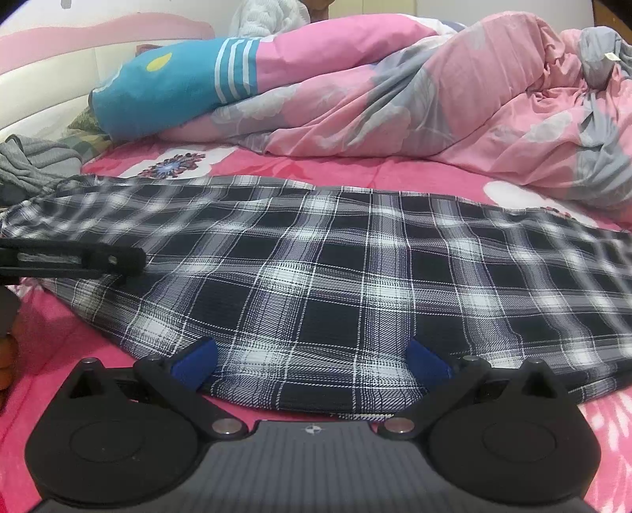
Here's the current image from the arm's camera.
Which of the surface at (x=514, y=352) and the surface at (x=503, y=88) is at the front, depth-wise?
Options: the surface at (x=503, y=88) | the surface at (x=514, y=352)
the surface at (x=514, y=352)
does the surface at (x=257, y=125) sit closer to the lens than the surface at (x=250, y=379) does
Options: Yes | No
No
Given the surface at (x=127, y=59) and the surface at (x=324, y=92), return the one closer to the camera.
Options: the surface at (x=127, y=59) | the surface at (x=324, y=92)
the surface at (x=324, y=92)
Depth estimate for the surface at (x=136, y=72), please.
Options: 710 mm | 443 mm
443 mm
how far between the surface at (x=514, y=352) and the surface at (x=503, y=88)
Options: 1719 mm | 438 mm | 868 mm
438 mm
